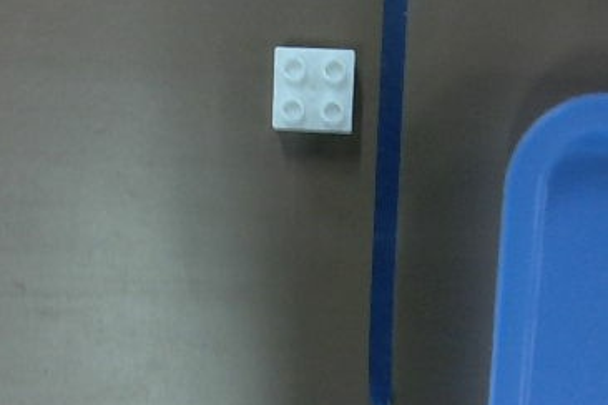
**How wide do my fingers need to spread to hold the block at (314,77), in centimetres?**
Approximately 3.2 centimetres.

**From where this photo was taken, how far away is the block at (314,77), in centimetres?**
Approximately 31.3 centimetres.

